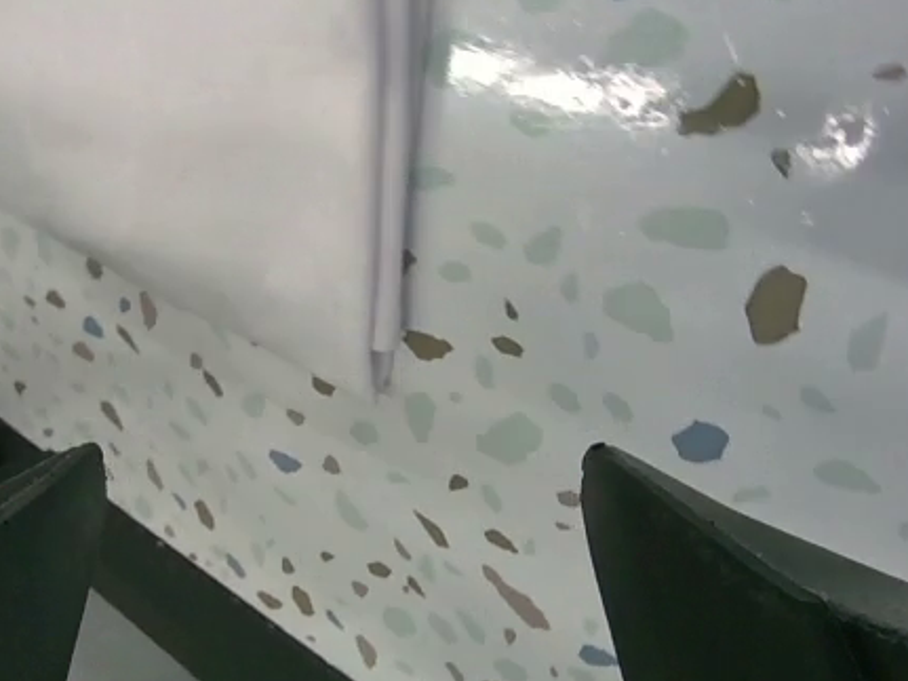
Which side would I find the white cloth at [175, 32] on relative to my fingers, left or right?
Left
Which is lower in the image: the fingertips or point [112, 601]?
Point [112, 601]
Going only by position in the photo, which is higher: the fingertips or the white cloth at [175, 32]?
The white cloth at [175, 32]
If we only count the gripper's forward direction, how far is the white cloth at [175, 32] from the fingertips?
Approximately 16.6 cm
